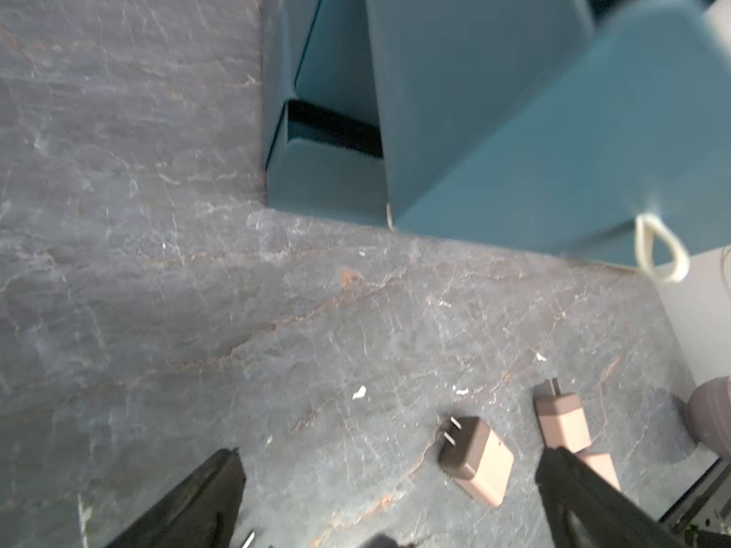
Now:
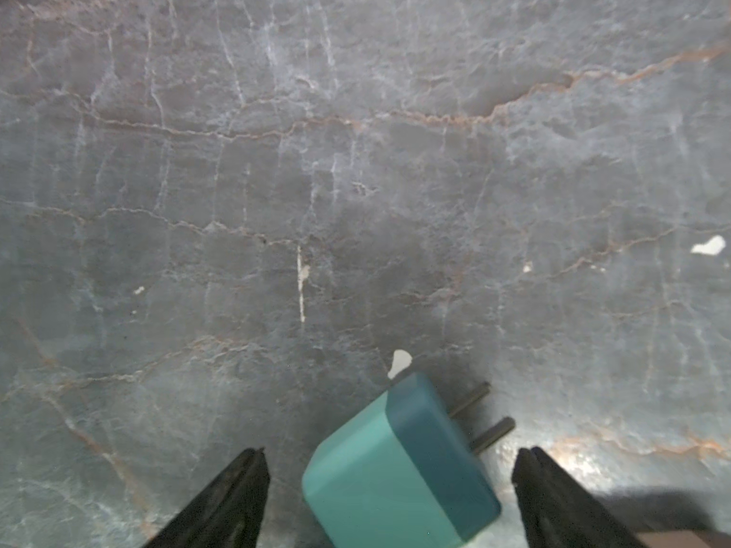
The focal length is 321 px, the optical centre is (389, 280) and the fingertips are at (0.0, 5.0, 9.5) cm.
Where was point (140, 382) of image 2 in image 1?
out of view
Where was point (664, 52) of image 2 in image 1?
[318, 304]
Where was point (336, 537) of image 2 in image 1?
out of view
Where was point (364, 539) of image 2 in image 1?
out of view
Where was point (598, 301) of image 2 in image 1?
[313, 443]
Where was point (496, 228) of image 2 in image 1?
[245, 422]
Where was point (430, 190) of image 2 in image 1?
[195, 412]
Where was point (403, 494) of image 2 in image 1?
out of view
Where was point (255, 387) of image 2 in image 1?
out of view
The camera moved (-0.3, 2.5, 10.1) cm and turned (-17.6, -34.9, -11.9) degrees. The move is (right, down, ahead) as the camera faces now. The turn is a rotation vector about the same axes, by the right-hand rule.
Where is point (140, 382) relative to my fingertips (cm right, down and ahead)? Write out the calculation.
Same point in image 1: out of view, so can't triangulate
Depth ≈ 11.7 cm
Right of the camera ≈ -9.1 cm
Down from the camera ≈ 3.5 cm
From the fingertips = (right, down, depth) - fingertips = (-9.1, 3.5, 11.7) - (0.0, 5.0, 9.5) = (-9.1, -1.5, 2.2) cm
Between the fingers? no
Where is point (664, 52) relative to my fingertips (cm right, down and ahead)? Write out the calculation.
Same point in image 1: (318, 304)
Lens distortion: small, but non-square pixels can throw off triangulation
Depth ≈ 11.4 cm
Right of the camera ≈ 9.8 cm
Down from the camera ≈ -7.6 cm
From the fingertips = (right, down, depth) - fingertips = (9.8, -7.6, 11.4) - (0.0, 5.0, 9.5) = (9.8, -12.6, 1.9) cm
Between the fingers? no
